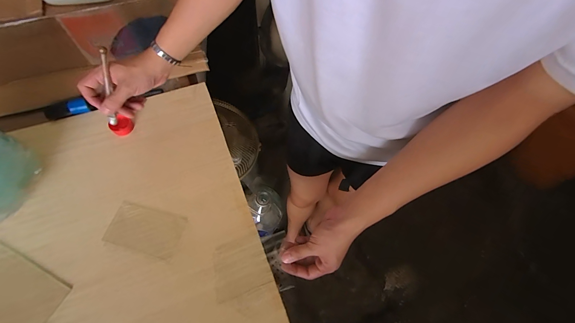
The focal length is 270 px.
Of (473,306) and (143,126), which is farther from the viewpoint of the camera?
(473,306)

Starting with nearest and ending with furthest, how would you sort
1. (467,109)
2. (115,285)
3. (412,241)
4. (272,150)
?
(467,109) < (115,285) < (412,241) < (272,150)

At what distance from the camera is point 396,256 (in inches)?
45.69

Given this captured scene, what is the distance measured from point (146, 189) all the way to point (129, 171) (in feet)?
0.176

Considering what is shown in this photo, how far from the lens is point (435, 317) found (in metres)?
1.056

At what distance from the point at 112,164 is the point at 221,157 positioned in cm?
20.3

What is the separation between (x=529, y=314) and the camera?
1.061 meters

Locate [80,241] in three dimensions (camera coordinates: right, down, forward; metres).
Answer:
(-0.336, 0.130, 0.446)

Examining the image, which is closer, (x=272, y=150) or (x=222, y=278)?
(x=222, y=278)

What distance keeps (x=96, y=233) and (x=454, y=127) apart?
21.82 inches

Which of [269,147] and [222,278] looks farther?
[269,147]

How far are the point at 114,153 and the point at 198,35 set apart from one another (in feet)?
0.917

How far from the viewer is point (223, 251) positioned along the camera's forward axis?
1.482 ft

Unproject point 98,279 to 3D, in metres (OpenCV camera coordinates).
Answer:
(-0.291, 0.183, 0.423)

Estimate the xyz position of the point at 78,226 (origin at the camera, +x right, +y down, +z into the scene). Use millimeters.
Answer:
(-349, 108, 459)

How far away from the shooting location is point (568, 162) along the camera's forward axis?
41.34 inches

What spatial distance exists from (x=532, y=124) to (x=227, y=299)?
452mm

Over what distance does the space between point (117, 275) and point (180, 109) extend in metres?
0.322

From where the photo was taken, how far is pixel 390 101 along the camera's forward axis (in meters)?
0.294

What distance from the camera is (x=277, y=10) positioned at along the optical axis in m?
0.304

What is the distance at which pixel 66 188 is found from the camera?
0.487 m

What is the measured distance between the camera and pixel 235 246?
0.456 metres

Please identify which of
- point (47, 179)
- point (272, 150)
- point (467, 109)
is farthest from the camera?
point (272, 150)
